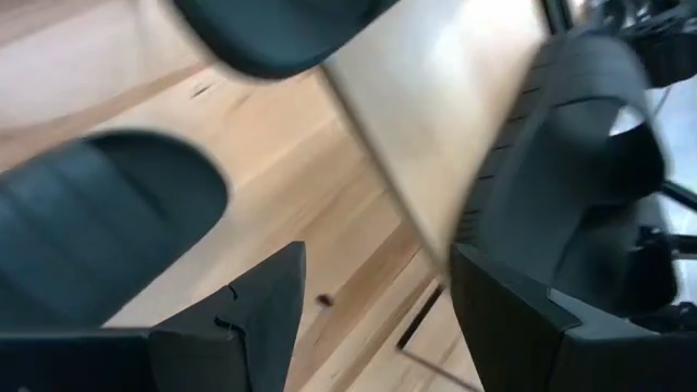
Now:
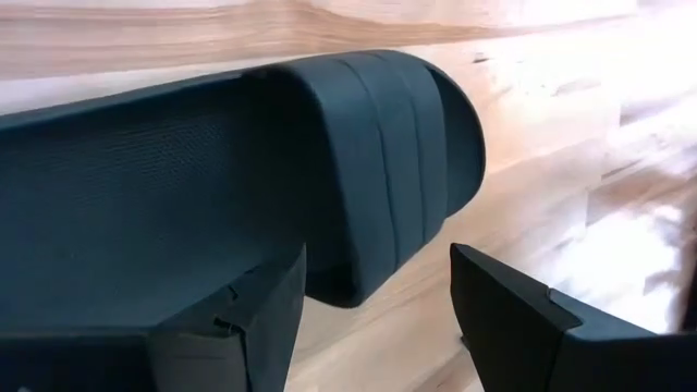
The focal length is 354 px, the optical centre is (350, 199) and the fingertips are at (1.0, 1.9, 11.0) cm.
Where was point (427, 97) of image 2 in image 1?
[90, 171]
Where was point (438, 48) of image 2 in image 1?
[147, 104]
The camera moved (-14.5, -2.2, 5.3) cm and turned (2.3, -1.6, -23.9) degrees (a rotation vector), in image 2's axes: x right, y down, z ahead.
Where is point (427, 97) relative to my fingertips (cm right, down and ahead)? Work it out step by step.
In image 1: (90, 171)
Lens distortion: small
With the camera's turn undone = (90, 171) rotated by (-2.3, 1.6, 23.9) degrees = (136, 87)
Shift in x = 136 − 427 = -291 px
Pixels from centre = 136 − 350 = -214 px
Depth = (focal length × move right − pixels from centre × move ahead) ÷ shift = (354 × (-14.5) − (-214) × 5.3) ÷ (-291) = (-5133 − (-1134.2)) ÷ (-291) = -3998.8 ÷ (-291) = 13.7 cm
Right of the camera = (x − centre x) × depth ÷ focal length = (427 − 350) × 13.7 ÷ 354 = 3.0 cm
Down from the camera = (y − centre y) × depth ÷ focal length = (97 − 199) × 13.7 ÷ 354 = -3.9 cm
Offset = (right, down, depth) − fingertips = (3.0, -3.9, 13.7) − (1.0, 1.9, 11.0) = (2.0, -5.8, 2.7) cm
Between the fingers? no
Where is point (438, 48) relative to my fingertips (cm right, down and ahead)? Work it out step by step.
In image 1: (147, 104)
Lens distortion: small
With the camera's turn undone = (147, 104) rotated by (-2.3, 1.6, 23.9) degrees = (214, 50)
Shift in x = 214 − 438 = -224 px
Pixels from centre = 214 − 350 = -136 px
Depth = (focal length × move right − pixels from centre × move ahead) ÷ shift = (354 × (-14.5) − (-136) × 5.3) ÷ (-224) = (-5133 − (-720.8)) ÷ (-224) = -4412.2 ÷ (-224) = 19.7 cm
Right of the camera = (x − centre x) × depth ÷ focal length = (438 − 350) × 19.7 ÷ 354 = 4.9 cm
Down from the camera = (y − centre y) × depth ÷ focal length = (48 − 199) × 19.7 ÷ 354 = -8.4 cm
Offset = (right, down, depth) − fingertips = (4.9, -8.4, 19.7) − (1.0, 1.9, 11.0) = (3.9, -10.3, 8.7) cm
Between the fingers? no
